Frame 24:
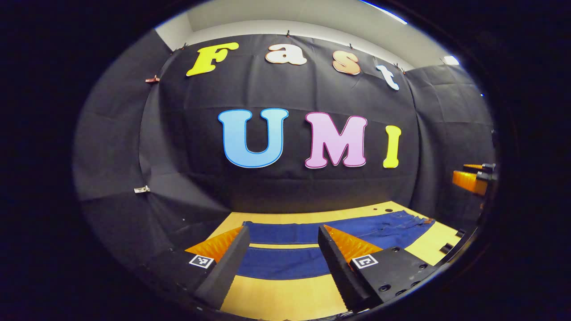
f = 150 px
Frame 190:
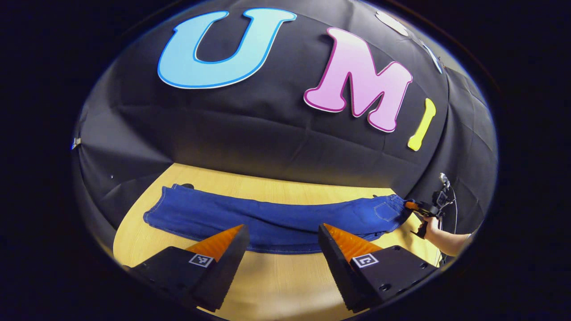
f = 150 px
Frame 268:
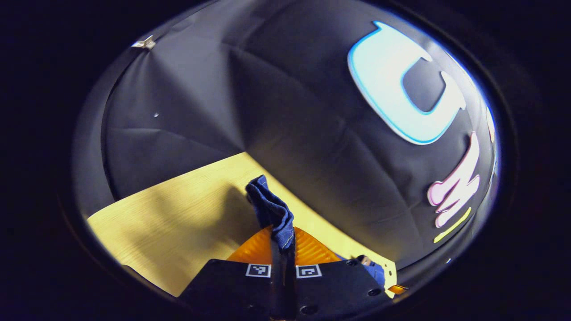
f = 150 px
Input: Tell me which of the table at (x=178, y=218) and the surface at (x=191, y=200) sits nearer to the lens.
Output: the table at (x=178, y=218)
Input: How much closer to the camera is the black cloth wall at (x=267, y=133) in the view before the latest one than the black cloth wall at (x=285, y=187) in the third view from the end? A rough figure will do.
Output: 32cm
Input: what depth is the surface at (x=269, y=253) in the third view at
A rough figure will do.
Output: 8cm
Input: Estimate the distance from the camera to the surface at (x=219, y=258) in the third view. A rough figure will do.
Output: 17cm
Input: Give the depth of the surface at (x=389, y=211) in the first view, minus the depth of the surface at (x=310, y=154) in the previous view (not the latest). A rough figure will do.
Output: 20cm
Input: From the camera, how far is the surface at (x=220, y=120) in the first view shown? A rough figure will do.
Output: 59cm
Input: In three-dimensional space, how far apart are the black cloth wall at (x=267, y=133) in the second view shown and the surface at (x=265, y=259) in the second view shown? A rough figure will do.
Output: 38cm
